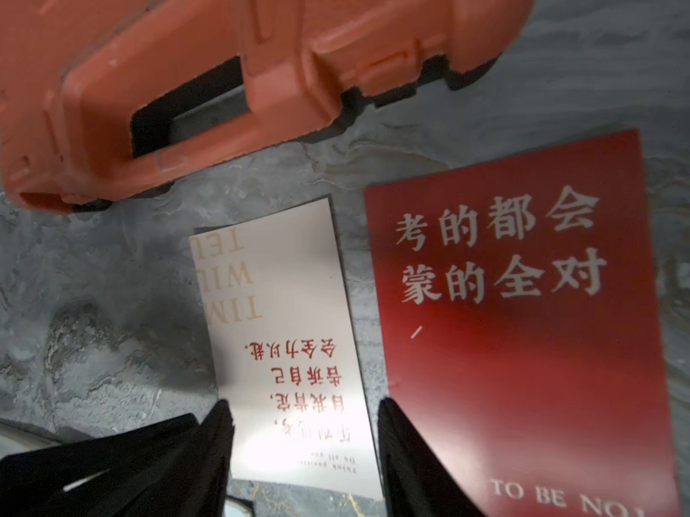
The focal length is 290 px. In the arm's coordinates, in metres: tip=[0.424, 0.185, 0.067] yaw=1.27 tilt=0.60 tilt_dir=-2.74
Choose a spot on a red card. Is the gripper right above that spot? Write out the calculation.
Red card: at (513, 255)
Going straight down, the gripper lands at: (353, 358)
Gap right in the image ≈ 0.066 m
Gap up in the image ≈ 0.050 m
Image right, in the arm's axes = (cos(yaw), sin(yaw)) = (cos(1.27), sin(1.27)) = (0.296, 0.955)
Image up, in the arm's axes = (-sin(yaw), cos(yaw)) = (-0.955, 0.296)
Move = gap right · image right + gap up · image up = 0.066 · (0.296, 0.955) + 0.050 · (-0.955, 0.296) = (-0.028, 0.078) m
New position = tip + move = (0.424, 0.185) + (-0.028, 0.078) = (0.396, 0.263) m
Distance to move = √((-0.028)² + 0.078²) = 0.083 m
Lined up (within 0.02 m)? 0.083 ≥ 0.02, so no
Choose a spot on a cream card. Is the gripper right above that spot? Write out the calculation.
Cream card: at (268, 268)
Going straight down, the gripper lands at: (353, 358)
Gap right in the image ≈ -0.048 m
Gap up in the image ≈ 0.042 m
Image right, in the arm's axes = (cos(yaw), sin(yaw)) = (cos(1.27), sin(1.27)) = (0.296, 0.955)
Image up, in the arm's axes = (-sin(yaw), cos(yaw)) = (-0.955, 0.296)
Move = gap right · image right + gap up · image up = -0.048 · (0.296, 0.955) + 0.042 · (-0.955, 0.296) = (-0.054, -0.033) m
New position = tip + move = (0.424, 0.185) + (-0.054, -0.033) = (0.370, 0.152) m
Distance to move = √((-0.054)² + (-0.033)²) = 0.063 m
Lined up (within 0.02 m)? 0.063 ≥ 0.02, so no
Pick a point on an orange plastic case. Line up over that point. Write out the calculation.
Orange plastic case: at (84, 61)
Going straight down, the gripper lands at: (353, 358)
Gap right in the image ≈ -0.106 m
Gap up in the image ≈ 0.128 m
Image right, in the arm's axes = (cos(yaw), sin(yaw)) = (cos(1.27), sin(1.27)) = (0.296, 0.955)
Image up, in the arm's axes = (-sin(yaw), cos(yaw)) = (-0.955, 0.296)
Move = gap right · image right + gap up · image up = -0.106 · (0.296, 0.955) + 0.128 · (-0.955, 0.296) = (-0.154, -0.063) m
New position = tip + move = (0.424, 0.185) + (-0.154, -0.063) = (0.270, 0.122) m
Distance to move = √((-0.154)² + (-0.063)²) = 0.166 m
Lined up before moving (within 0.02 m)? 0.166 ≥ 0.02, so no
